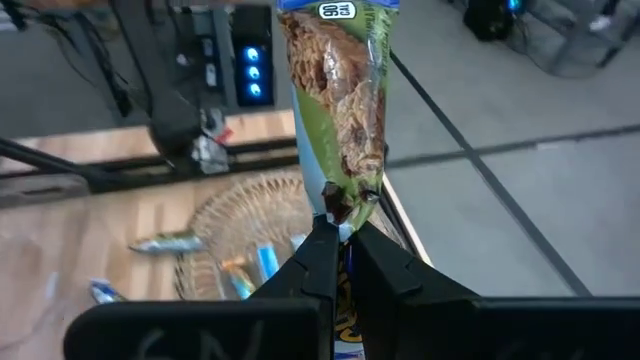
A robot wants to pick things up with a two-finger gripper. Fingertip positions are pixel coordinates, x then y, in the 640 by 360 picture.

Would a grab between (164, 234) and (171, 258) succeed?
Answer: Yes

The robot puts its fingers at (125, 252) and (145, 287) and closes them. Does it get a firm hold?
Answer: No

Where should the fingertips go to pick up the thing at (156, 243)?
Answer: [[167, 227], [176, 264]]

